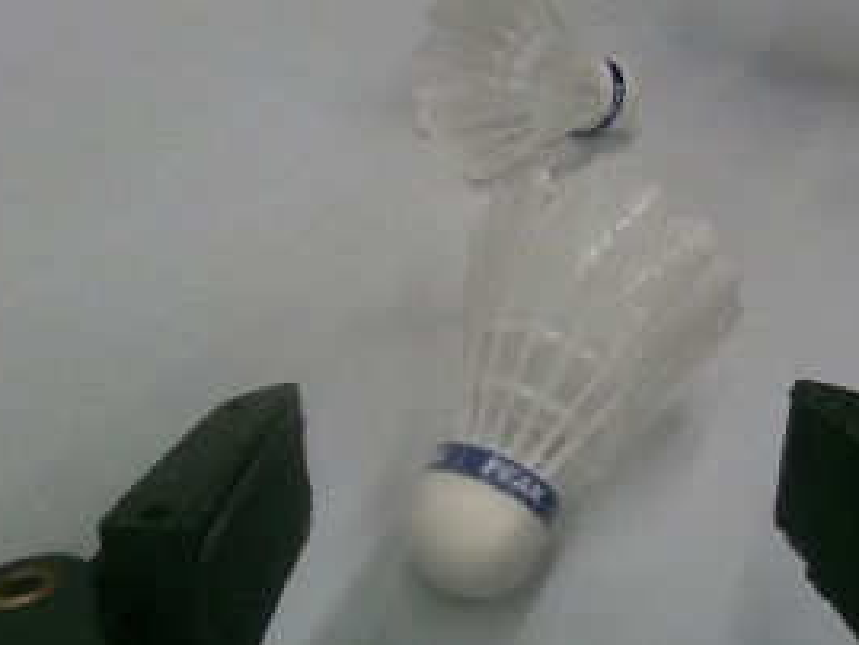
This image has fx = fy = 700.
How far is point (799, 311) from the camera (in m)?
0.219
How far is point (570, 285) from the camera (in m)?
0.135
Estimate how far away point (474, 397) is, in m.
0.137
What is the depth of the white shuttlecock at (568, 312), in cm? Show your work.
Physical size ≈ 7.5 cm
Edge pixels: (412, 499), (663, 201)
Apparent size = √((663 - 412)² + (499 - 201)²) = 390 px
Distance = focal length × physical size / apparent size = 700 × 7.5 / 390 = 13.5 cm
